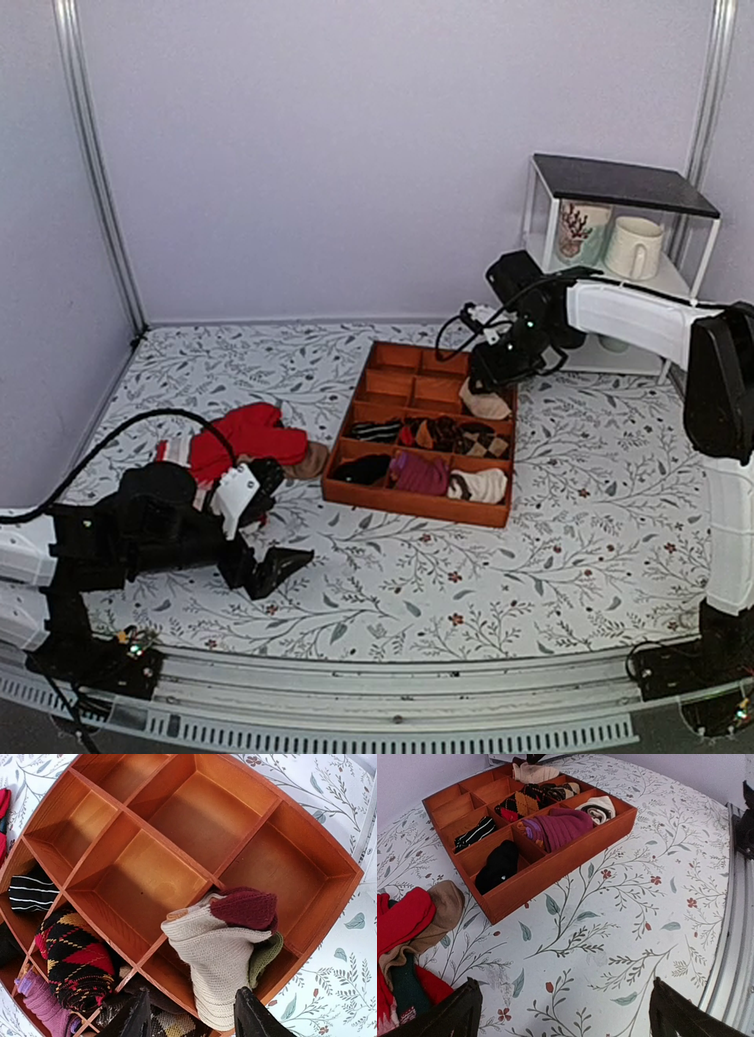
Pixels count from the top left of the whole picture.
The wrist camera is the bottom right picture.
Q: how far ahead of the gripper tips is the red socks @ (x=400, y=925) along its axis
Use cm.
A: I'd say 8.7 centimeters.
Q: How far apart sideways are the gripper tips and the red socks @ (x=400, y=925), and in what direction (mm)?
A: My estimate is 196 millimeters to the left.
